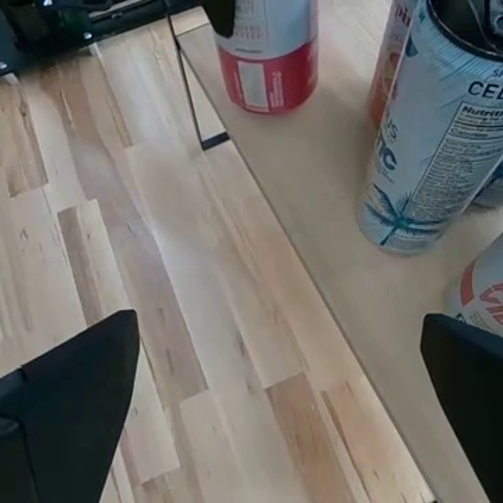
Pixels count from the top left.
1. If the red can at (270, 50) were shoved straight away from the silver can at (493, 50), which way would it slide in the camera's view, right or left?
left
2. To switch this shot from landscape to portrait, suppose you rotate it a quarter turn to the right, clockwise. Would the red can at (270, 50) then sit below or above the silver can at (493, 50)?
above
